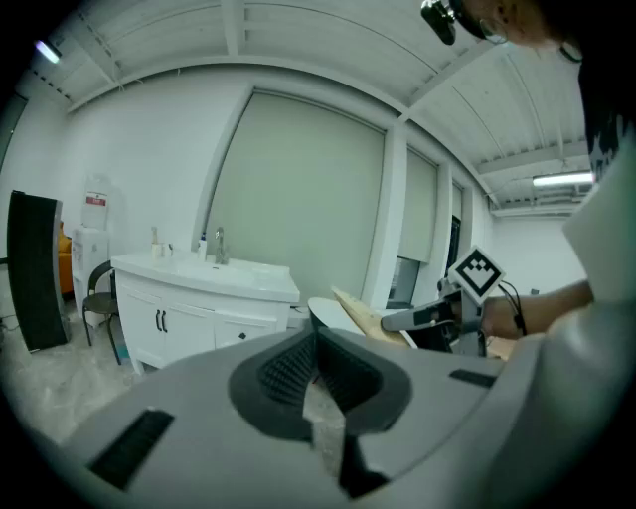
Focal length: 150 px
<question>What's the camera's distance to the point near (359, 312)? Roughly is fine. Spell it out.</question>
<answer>Twenty-four centimetres.</answer>
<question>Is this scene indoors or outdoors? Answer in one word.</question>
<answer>Indoors</answer>
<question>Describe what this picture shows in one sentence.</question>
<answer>A fisheye view from a gripper shows a white room with a sink cabinet, a water dispenser, a chair and tall covered windows, while a person's arm reaches in from the right beside a device with a black-and-white square marker.</answer>
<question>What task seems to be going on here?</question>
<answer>A person seems to be using hand-held grippers to handle something near a white sink cabinet, though the exact task isn't clear.</answer>
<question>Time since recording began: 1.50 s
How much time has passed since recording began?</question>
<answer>1.50 s have passed since recording began.</answer>
